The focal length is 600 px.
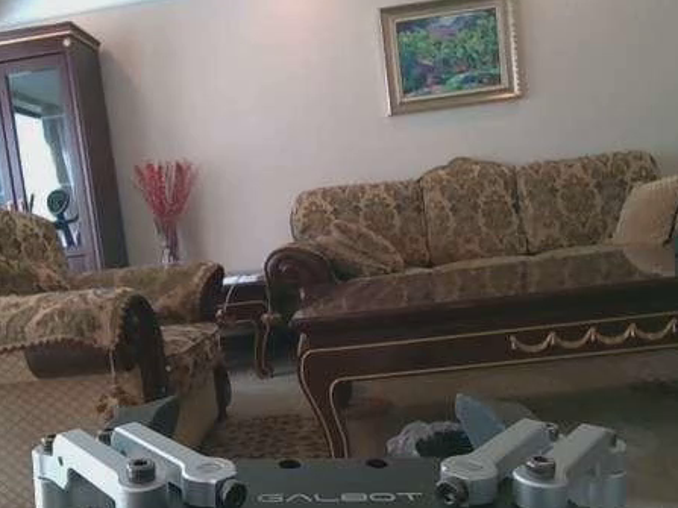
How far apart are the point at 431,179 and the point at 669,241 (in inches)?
47.00

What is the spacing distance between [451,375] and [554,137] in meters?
1.748

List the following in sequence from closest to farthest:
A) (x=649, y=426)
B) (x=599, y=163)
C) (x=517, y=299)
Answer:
(x=517, y=299), (x=649, y=426), (x=599, y=163)

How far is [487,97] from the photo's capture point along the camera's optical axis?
356.4 centimetres

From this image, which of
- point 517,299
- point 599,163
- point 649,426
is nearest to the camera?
point 517,299

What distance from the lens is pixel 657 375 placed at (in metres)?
2.347

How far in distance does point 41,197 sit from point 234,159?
1139 millimetres

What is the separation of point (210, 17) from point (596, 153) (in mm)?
2350

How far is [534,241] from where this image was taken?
3.274 meters

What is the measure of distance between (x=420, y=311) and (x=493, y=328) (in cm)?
20.6

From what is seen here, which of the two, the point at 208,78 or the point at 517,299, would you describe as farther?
the point at 208,78

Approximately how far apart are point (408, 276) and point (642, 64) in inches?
87.66

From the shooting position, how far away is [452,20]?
352.9 centimetres

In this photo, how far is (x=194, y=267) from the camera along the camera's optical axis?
2.264 m

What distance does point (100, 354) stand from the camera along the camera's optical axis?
1.348 metres

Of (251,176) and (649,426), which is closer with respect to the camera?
(649,426)

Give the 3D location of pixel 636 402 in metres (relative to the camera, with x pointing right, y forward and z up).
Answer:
(0.999, 2.077, -0.503)

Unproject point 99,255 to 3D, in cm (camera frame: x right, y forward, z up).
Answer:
(-135.8, 326.6, -0.7)

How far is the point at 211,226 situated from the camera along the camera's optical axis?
11.933ft

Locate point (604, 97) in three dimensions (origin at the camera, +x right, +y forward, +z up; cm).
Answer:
(151.1, 355.8, 89.4)

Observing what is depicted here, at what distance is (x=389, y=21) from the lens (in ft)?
11.587

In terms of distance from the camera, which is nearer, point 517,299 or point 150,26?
point 517,299

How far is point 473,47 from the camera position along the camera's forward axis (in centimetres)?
354.0
